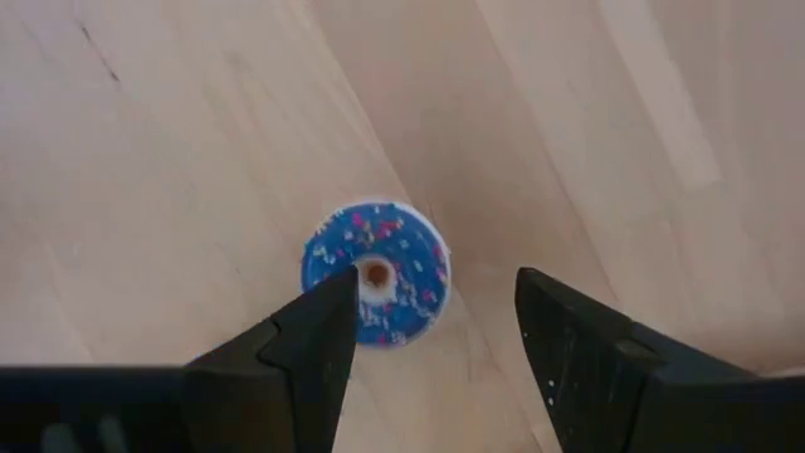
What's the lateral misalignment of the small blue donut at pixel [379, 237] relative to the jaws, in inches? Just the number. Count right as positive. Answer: -0.7
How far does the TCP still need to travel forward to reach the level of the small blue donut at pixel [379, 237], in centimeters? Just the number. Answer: 1.8
